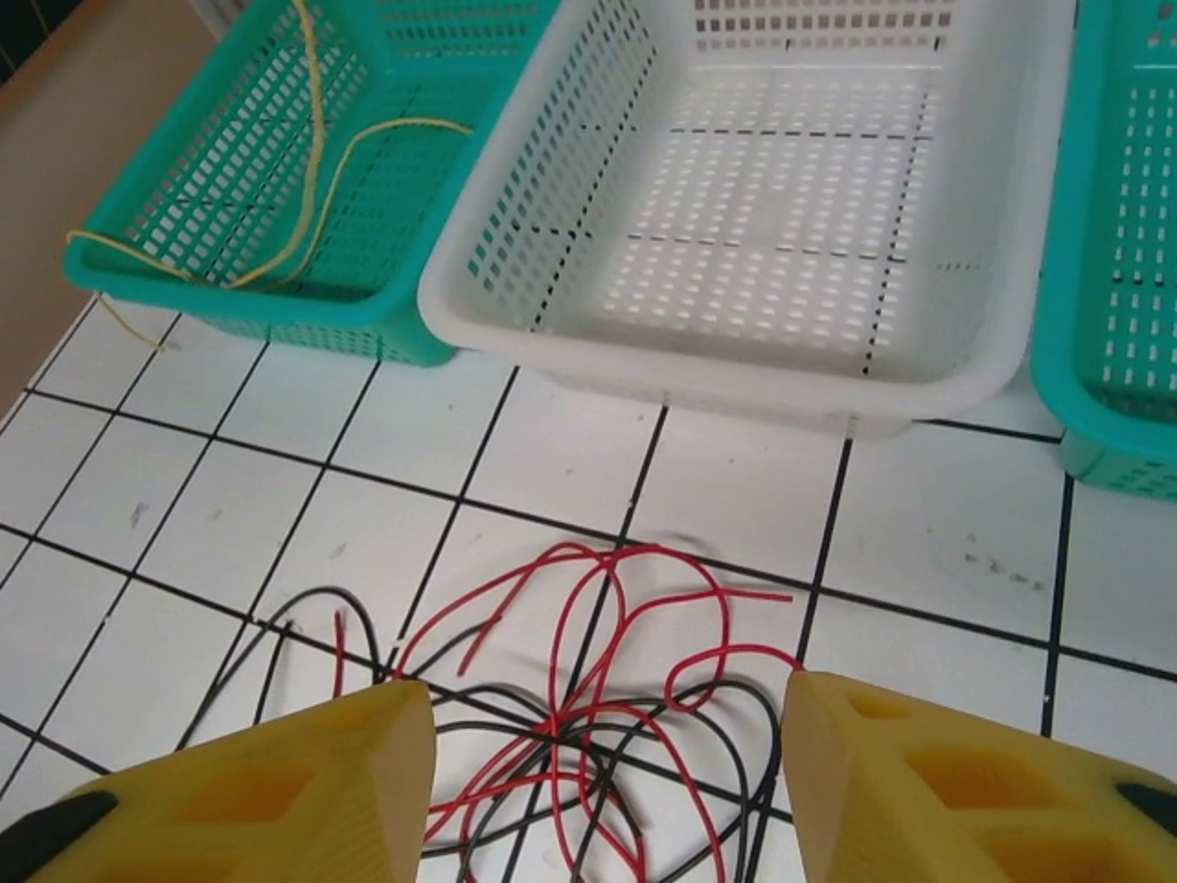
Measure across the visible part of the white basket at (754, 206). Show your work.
True size ≈ 26.6 cm
Edge pixels: (488, 146), (1042, 229)
Apparent size = √((1042 - 488)² + (229 - 146)²) = 560 px
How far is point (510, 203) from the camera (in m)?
0.395
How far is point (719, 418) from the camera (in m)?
0.397
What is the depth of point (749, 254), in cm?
43.8
